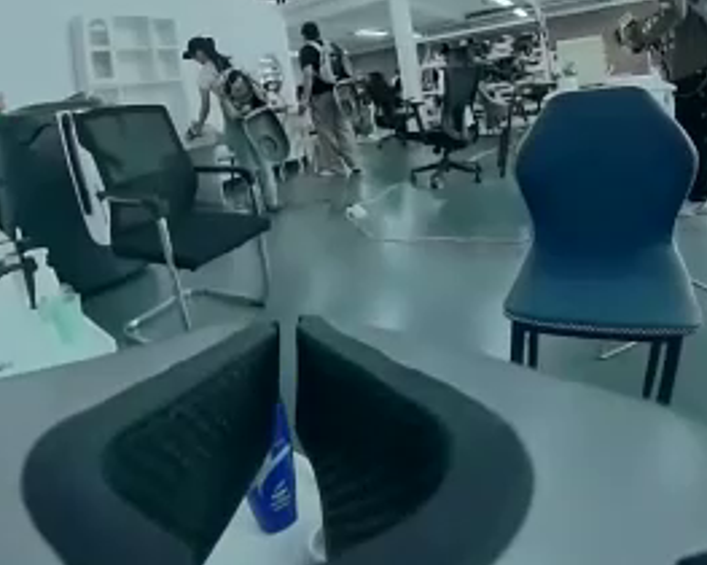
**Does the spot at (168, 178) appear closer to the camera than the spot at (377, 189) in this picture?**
Yes

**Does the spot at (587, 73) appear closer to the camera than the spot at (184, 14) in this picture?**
Yes

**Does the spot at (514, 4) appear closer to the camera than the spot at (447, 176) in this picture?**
No

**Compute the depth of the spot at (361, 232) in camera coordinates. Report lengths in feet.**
8.6

